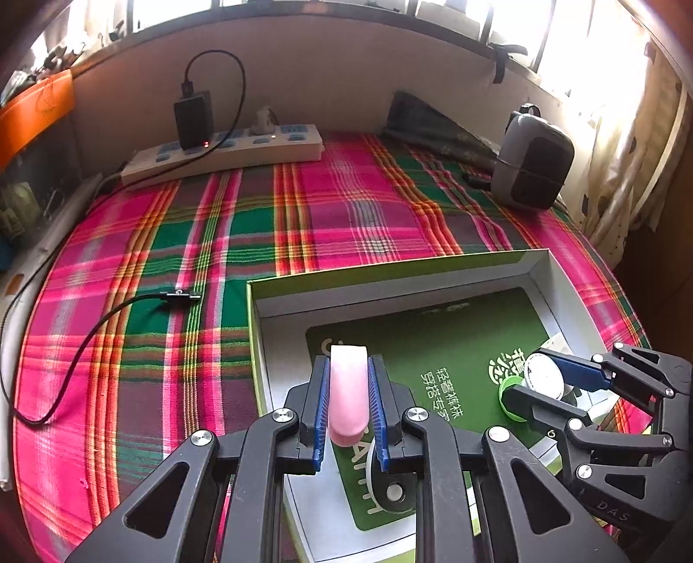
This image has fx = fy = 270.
[request] Which one's nearer, the spot at pixel (238, 87) or the spot at pixel (321, 95)? Return JSON.
[reply] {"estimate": "spot at pixel (238, 87)"}
[request] From this vantage point, how far off is the spot at pixel (277, 225) in cm? Round it. Return JSON.
[reply] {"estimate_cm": 20}
[request] Camera-to-spot at pixel (199, 89) range in cm? Round it. Return JSON.
[reply] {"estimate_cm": 25}
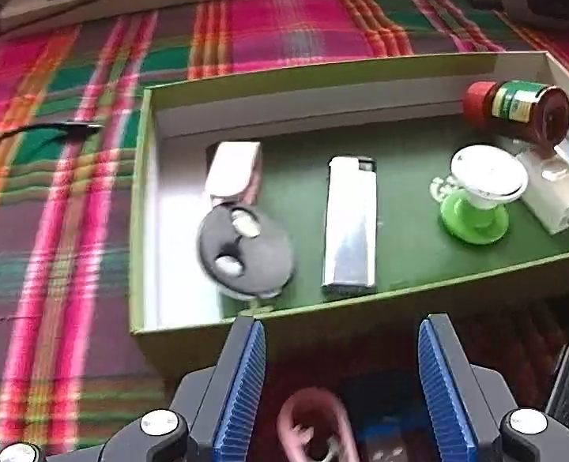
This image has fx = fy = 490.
[request] Which one's nearer, the spot at pixel (398, 101) or the spot at pixel (340, 204)? Return JSON.
[reply] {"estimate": "spot at pixel (340, 204)"}
[request] From this vantage point, how far off is the spot at pixel (263, 228) in cm? Round it. Return JSON.
[reply] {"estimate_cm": 20}
[request] Camera-to-spot at pixel (550, 39) range in cm? Round it. Return JSON.
[reply] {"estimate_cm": 35}
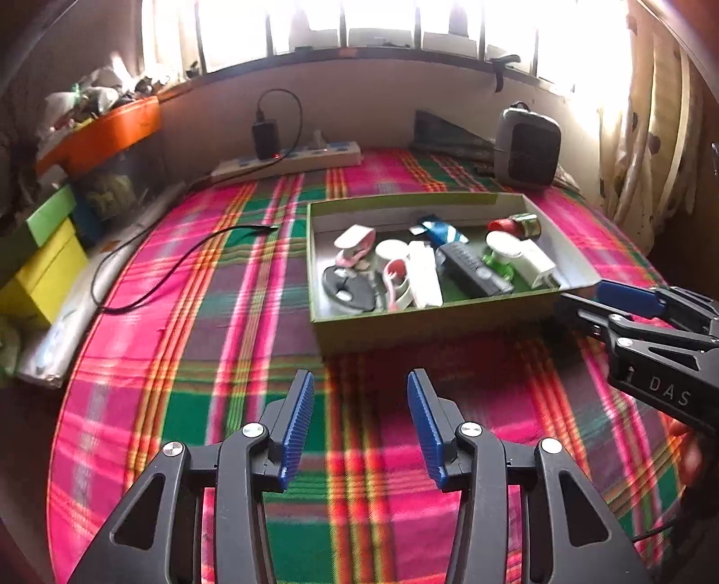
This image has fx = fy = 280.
[request] Which one's nearer, the spot at pixel (236, 310) or the spot at pixel (354, 422)? Return JSON.
[reply] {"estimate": "spot at pixel (354, 422)"}
[request] From this vantage point, how far off is the spot at pixel (176, 414) in cm? Round it. Return JSON.
[reply] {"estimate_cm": 14}
[request] Camera-to-spot at pixel (484, 232) range in cm? Round it. Return JSON.
[reply] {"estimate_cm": 26}
